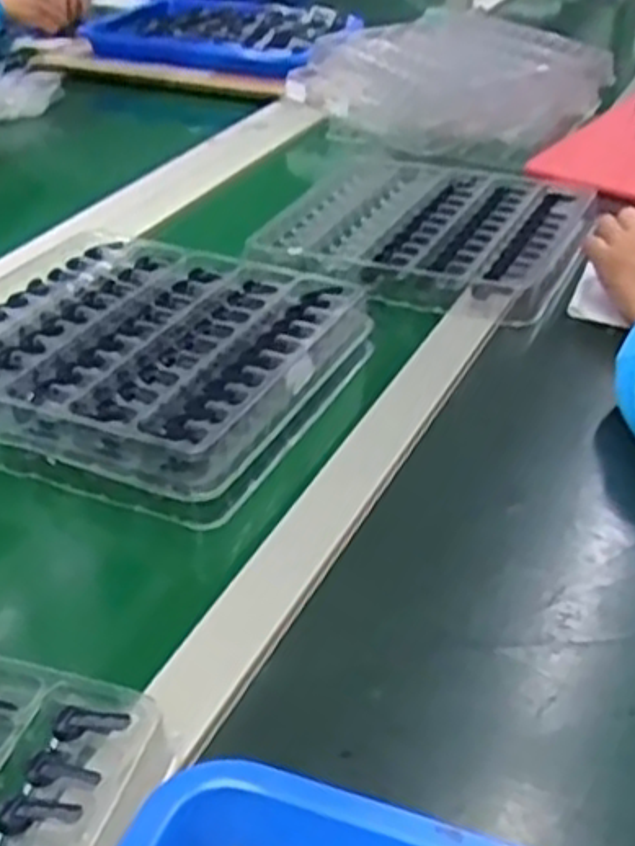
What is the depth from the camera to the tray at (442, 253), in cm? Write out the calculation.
Edges: (263, 225), (568, 280)
Physical size across the view ≈ 28.5 cm
Size in the image = √((568 - 263)² + (280 - 225)²) = 310 px
Focal length ≈ 1010 px
Distance = focal length × physical size / size in the image = 1010 × 28.5 / 310 = 92.9 cm
